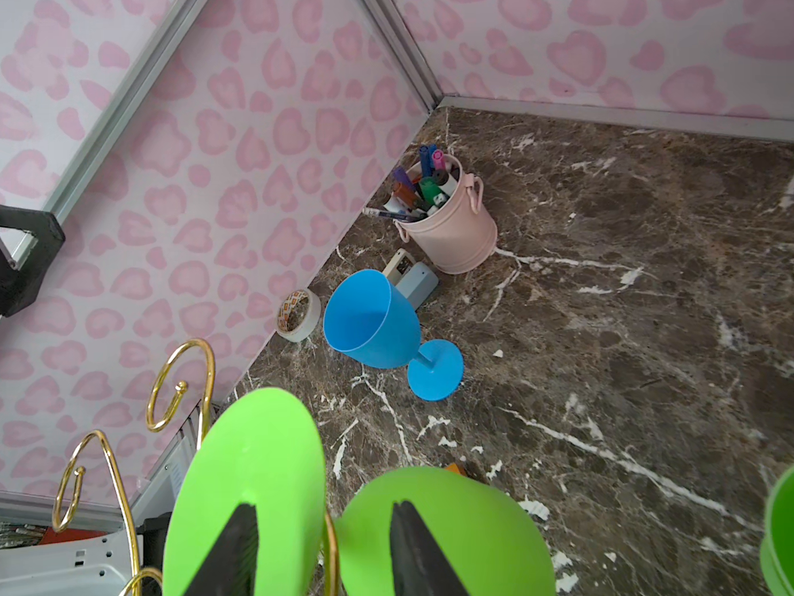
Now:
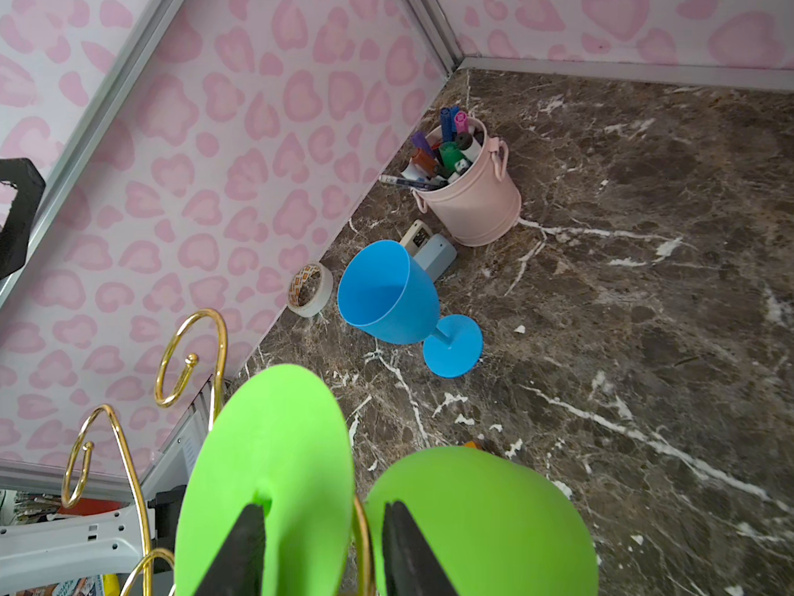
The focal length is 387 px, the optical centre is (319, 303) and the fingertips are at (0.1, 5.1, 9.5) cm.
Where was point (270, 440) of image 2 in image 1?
[254, 458]
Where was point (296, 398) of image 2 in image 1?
[279, 421]
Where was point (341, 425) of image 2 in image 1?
[316, 444]
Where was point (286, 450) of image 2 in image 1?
[269, 467]
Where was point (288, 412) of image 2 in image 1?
[272, 435]
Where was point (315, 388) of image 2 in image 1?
[297, 412]
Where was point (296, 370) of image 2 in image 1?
[280, 394]
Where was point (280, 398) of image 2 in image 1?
[264, 421]
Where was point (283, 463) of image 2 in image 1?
[266, 479]
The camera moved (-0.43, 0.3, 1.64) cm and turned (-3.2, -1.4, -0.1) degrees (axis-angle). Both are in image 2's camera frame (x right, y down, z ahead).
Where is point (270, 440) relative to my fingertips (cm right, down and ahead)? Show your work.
In image 1: (254, 458)
Lens distortion: small
With the camera's turn undone = (254, 458) rotated by (3.2, 1.4, 0.1) degrees = (265, 433)
Parallax in y = 433 - 440 = -7 px, too small to triangulate
Depth ≈ 11.4 cm
Right of the camera ≈ -1.4 cm
Down from the camera ≈ 3.8 cm
From the fingertips = (right, down, depth) - fingertips = (-1.4, 3.8, 11.4) - (0.1, 5.1, 9.5) = (-1.5, -1.3, 1.9) cm
Would closing now pinch that exact spot? no
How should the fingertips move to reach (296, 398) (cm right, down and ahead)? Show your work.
In image 1: (279, 421)
Lens distortion: small
With the camera's turn undone = (279, 421) rotated by (3.2, 1.4, 0.1) degrees = (289, 397)
Parallax in x = 289 - 296 = -7 px, too small to triangulate
Depth ≈ 11.2 cm
Right of the camera ≈ -0.7 cm
Down from the camera ≈ 2.6 cm
From the fingertips = (right, down, depth) - fingertips = (-0.7, 2.6, 11.2) - (0.1, 5.1, 9.5) = (-0.8, -2.5, 1.7) cm
Would closing now pinch that exact spot? no
